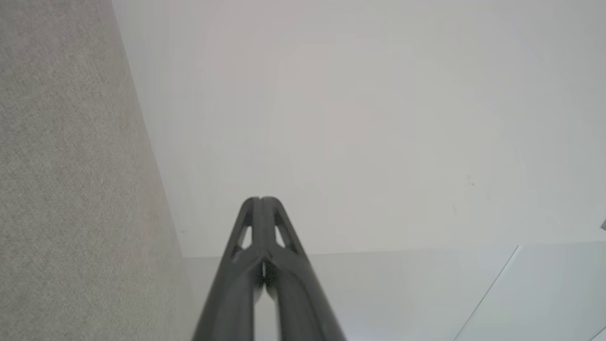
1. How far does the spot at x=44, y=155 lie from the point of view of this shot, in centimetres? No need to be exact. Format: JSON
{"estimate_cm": 19}
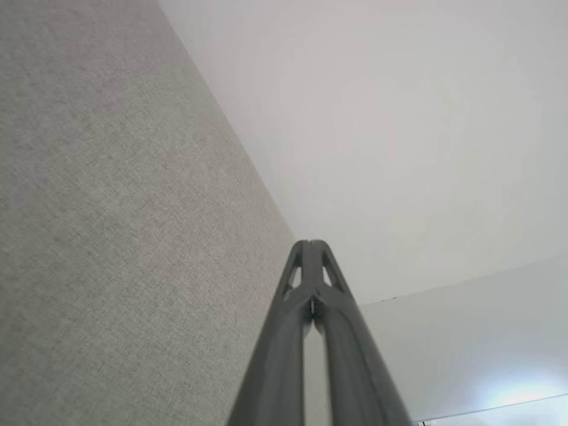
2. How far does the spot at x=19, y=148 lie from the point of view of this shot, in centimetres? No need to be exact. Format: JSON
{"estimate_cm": 16}
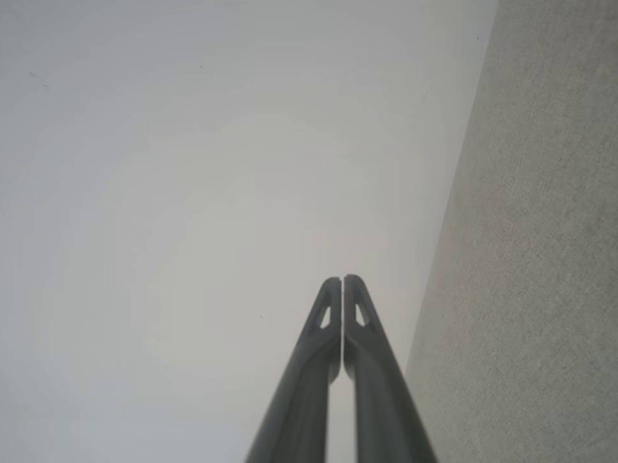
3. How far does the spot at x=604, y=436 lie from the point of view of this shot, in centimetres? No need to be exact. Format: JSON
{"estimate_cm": 14}
